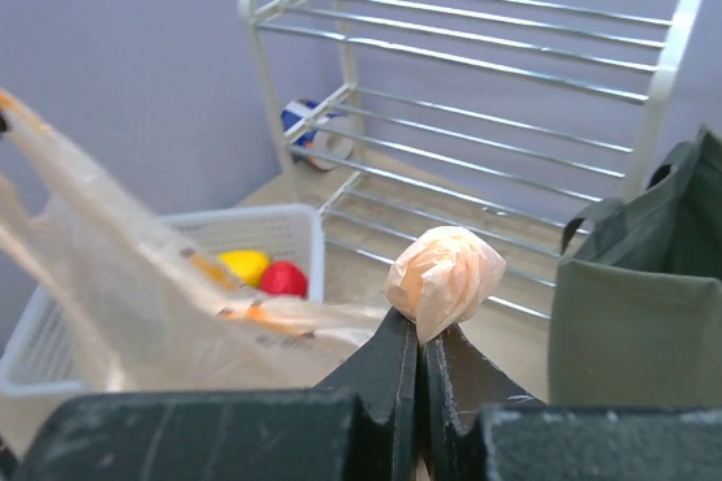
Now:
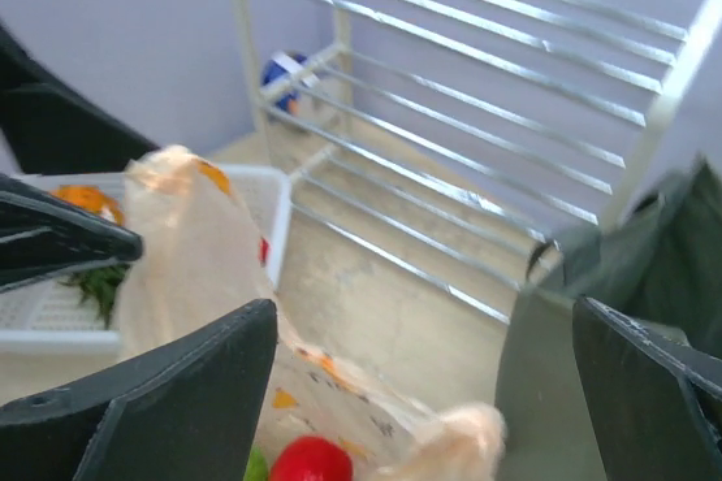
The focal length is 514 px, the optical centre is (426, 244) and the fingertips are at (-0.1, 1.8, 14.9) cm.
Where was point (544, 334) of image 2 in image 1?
[586, 304]
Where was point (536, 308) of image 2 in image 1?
[576, 278]
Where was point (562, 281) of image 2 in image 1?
[595, 251]
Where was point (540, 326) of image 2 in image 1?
[581, 296]
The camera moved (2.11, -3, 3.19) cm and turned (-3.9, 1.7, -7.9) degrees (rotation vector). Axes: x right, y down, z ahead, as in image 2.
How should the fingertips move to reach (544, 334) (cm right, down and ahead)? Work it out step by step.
In image 1: (586, 304)
Lens distortion: small
Without the rotation = (586, 304) rotated by (3.9, -1.7, 7.9) degrees = (561, 289)
Disparity in y = 289 − 334 = -45 px
Pixels from centre = 289 − 244 = 45 px
Depth = (focal length × move down − pixels from centre × move ahead) / disparity = (514 × (-3) − 45 × 3.19) / (-45) = (-1542 − 143.55) / (-45) = -1685.55 / (-45) = 37.5 cm
Right of the camera = (x − centre x) × depth / focal length = (544 − 426) × 37.5 / 514 = 8.6 cm
Down from the camera = (y − centre y) × depth / focal length = (334 − 244) × 37.5 / 514 = 6.6 cm
From the fingertips = (right, down, depth) − fingertips = (8.6, 6.6, 37.5) − (-0.1, 1.8, 14.9) = (8.7, 4.8, 22.6) cm
Between the fingers? no
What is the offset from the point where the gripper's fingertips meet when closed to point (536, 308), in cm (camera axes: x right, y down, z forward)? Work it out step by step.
In image 1: (576, 278)
Lens distortion: small
Without the rotation = (576, 278) rotated by (3.9, -1.7, 7.9) degrees = (556, 262)
Disparity in y = 262 − 308 = -46 px
Pixels from centre = 262 − 244 = 18 px
Depth = (focal length × move down − pixels from centre × move ahead) / disparity = (514 × (-3) − 18 × 3.19) / (-46) = (-1542 − 57.42) / (-46) = -1599.42 / (-46) = 34.8 cm
Right of the camera = (x − centre x) × depth / focal length = (536 − 426) × 34.8 / 514 = 7.4 cm
Down from the camera = (y − centre y) × depth / focal length = (308 − 244) × 34.8 / 514 = 4.3 cm
From the fingertips = (right, down, depth) − fingertips = (7.4, 4.3, 34.8) − (-0.1, 1.8, 14.9) = (7.5, 2.5, 19.9) cm
Between the fingers? no
